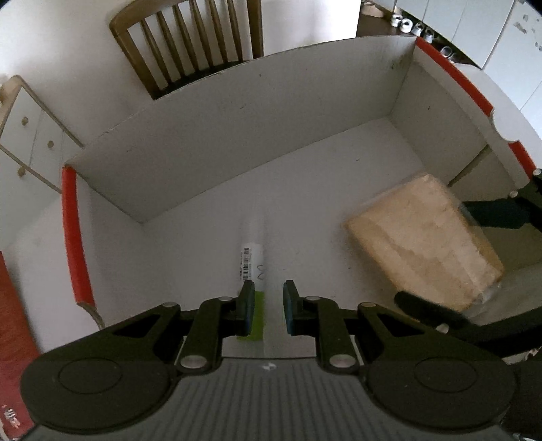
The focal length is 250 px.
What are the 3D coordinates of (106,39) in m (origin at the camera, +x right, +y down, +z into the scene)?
(-0.499, -0.576, 0.500)

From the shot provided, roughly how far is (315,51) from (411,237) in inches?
5.35

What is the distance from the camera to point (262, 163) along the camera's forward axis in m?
0.221

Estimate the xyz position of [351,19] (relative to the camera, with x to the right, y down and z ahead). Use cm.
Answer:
(37.2, -91.7, 80.2)

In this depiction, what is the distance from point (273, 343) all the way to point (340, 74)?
20.3cm

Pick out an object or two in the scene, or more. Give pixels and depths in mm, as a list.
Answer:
- white cardboard box (237,136): 174 mm
- block (423,244): 146 mm
- white tube (252,258): 185 mm

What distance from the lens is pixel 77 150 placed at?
2.384 ft

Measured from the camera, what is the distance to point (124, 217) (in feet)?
0.580

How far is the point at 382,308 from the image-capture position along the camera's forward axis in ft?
0.289

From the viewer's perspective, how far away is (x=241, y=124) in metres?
0.164

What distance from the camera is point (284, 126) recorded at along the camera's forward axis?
7.36 inches

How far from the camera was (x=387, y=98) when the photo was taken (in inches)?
7.95

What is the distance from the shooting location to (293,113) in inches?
6.94

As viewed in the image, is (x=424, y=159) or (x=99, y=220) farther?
(x=424, y=159)

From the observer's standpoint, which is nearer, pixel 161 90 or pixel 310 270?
pixel 310 270

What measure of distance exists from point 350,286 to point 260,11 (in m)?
0.817

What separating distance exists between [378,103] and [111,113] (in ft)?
3.090

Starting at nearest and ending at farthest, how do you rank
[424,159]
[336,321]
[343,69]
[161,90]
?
[336,321], [343,69], [424,159], [161,90]
